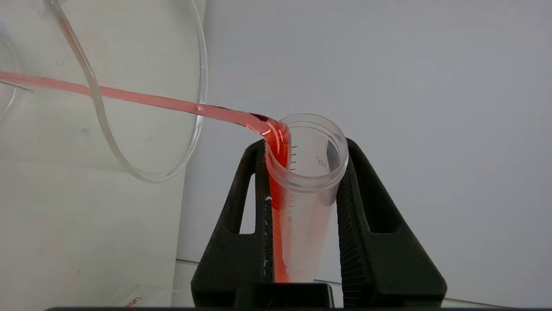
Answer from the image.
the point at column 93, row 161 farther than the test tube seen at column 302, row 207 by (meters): 0.06
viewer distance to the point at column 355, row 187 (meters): 0.13
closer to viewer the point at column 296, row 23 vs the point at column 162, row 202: point at column 162, row 202
